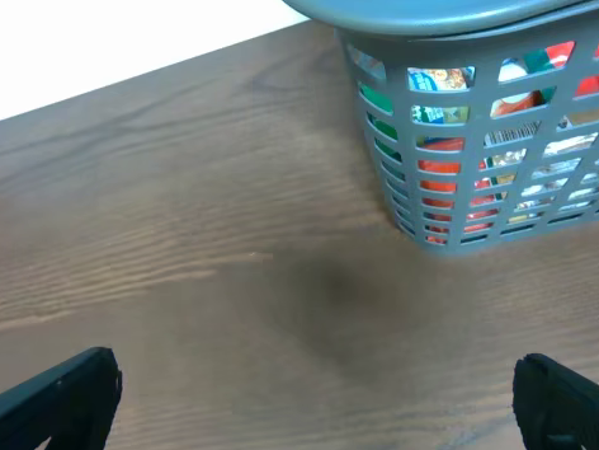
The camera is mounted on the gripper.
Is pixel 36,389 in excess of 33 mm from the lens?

yes

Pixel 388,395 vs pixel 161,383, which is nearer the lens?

pixel 388,395

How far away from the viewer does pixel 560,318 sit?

approx. 318 mm

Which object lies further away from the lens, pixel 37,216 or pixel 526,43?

pixel 37,216

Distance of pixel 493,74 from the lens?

approx. 154 mm

